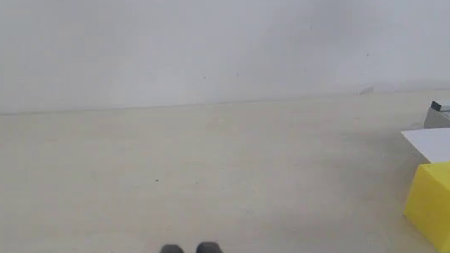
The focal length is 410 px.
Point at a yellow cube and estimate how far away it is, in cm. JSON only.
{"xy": [433, 202], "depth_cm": 37.9}
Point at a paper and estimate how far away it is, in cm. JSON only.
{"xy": [439, 144], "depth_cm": 49.6}
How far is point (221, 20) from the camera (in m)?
0.612
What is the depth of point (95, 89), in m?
0.652
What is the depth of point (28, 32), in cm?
58.6
